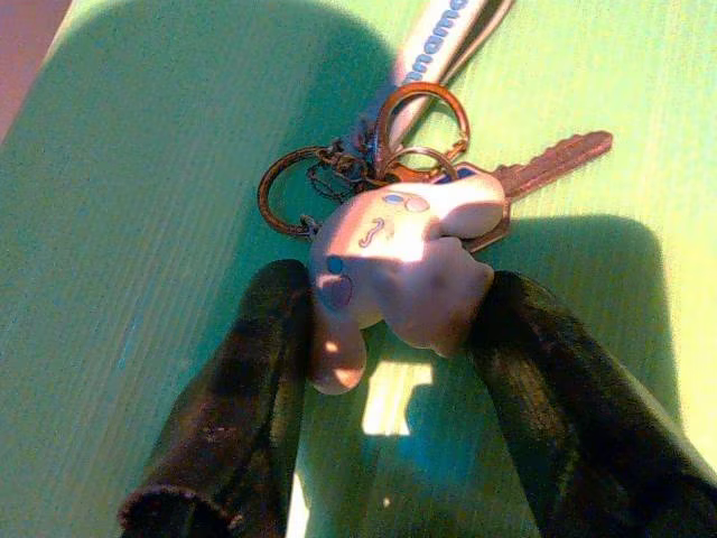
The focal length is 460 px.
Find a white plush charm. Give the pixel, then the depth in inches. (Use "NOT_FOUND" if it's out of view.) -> (393,257), 3.5 in
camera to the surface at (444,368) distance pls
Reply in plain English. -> Along the camera's viewing axis, the surface at (444,368) is 3.9 in out.
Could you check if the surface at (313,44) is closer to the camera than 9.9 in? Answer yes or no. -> yes
